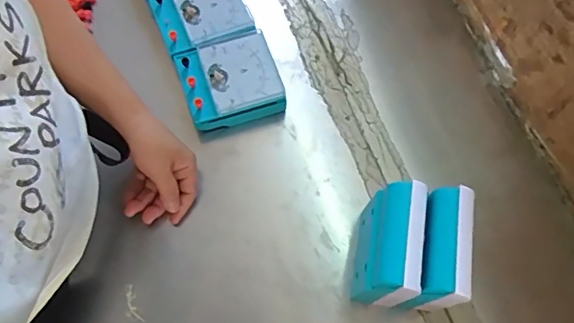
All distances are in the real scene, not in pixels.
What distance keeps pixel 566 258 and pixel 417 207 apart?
9.32 inches

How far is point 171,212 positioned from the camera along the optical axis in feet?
1.786

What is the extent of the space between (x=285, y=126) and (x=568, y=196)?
34.5 cm

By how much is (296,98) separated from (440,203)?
24.2 centimetres

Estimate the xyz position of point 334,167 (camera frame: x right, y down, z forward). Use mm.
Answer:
(58, 7, 591)

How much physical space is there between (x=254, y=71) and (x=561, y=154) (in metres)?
0.367

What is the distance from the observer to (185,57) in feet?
1.954

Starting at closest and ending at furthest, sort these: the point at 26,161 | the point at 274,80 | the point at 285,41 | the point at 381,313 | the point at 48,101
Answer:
the point at 26,161, the point at 48,101, the point at 381,313, the point at 274,80, the point at 285,41

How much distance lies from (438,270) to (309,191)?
0.185 metres

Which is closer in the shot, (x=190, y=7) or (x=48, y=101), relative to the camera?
(x=48, y=101)

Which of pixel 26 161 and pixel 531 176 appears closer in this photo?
pixel 26 161

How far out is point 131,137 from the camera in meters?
0.507

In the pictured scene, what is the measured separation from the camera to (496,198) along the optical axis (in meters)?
0.587

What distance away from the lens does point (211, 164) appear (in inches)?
22.81

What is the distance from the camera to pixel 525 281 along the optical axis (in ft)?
1.829

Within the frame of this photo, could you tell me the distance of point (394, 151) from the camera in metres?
0.600

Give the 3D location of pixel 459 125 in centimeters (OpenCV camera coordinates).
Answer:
(21.6, -4.5, 61.6)

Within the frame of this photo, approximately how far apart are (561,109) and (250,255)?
14.90 inches

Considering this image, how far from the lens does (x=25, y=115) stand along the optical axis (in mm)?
300

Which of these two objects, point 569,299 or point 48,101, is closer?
point 48,101

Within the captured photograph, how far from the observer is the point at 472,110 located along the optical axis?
627mm

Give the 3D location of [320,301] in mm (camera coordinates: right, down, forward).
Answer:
(35, 151, 527)

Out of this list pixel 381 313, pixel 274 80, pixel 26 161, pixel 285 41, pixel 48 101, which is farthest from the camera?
pixel 285 41
